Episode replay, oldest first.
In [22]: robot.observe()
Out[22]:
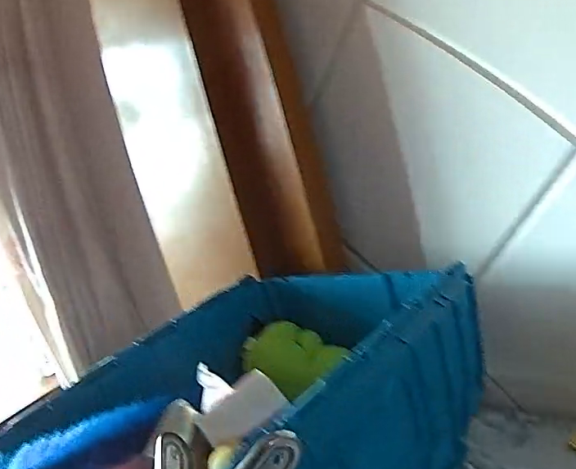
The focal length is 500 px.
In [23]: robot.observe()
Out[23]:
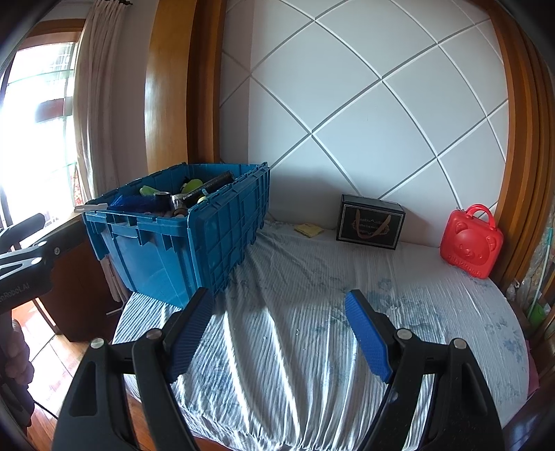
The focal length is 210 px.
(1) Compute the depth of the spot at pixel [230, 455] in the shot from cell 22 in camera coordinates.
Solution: 39.6 cm.
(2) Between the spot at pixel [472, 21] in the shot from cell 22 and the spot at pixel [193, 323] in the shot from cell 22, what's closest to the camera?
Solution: The spot at pixel [472, 21] in the shot from cell 22.
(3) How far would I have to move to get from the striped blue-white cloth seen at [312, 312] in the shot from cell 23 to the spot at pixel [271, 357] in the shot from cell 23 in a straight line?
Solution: 17.8 cm.
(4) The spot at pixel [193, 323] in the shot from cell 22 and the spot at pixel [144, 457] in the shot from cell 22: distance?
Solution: 30.0 cm.
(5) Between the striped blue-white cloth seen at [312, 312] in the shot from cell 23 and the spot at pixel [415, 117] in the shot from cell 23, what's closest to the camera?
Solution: The striped blue-white cloth seen at [312, 312] in the shot from cell 23.
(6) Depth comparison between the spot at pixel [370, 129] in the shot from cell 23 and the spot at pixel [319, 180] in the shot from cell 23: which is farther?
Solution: The spot at pixel [319, 180] in the shot from cell 23.
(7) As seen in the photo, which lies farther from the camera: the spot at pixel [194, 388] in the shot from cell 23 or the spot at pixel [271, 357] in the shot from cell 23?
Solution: The spot at pixel [271, 357] in the shot from cell 23.
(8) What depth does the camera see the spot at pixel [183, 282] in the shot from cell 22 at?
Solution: 109.0 cm.
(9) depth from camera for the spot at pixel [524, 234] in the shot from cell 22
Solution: 70.7 cm.
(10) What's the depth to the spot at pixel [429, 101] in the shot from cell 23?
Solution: 61.6 cm.
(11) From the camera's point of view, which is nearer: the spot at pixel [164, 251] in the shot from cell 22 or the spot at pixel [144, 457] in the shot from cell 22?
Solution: The spot at pixel [144, 457] in the shot from cell 22.
